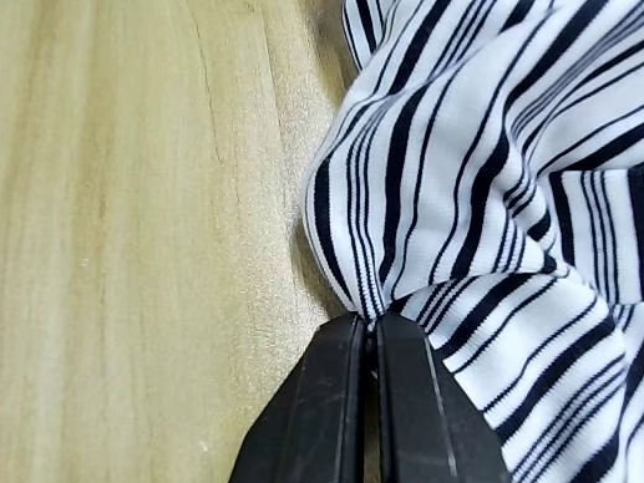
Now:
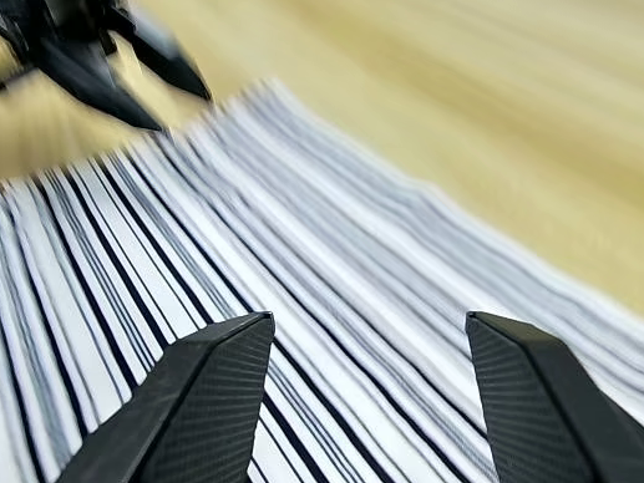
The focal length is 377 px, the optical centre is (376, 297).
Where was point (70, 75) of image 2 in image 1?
out of view
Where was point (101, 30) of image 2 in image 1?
out of view
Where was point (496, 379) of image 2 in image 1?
on the gripper
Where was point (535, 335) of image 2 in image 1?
on the gripper
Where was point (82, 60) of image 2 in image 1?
out of view
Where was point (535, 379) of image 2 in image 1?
on the gripper
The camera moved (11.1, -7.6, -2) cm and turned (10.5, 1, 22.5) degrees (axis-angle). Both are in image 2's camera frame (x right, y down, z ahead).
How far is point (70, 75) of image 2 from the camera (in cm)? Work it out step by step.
In image 1: out of view, so can't triangulate
Depth ≈ 19.1 cm
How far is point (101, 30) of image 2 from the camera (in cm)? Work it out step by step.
In image 1: out of view, so can't triangulate
Depth ≈ 22.0 cm
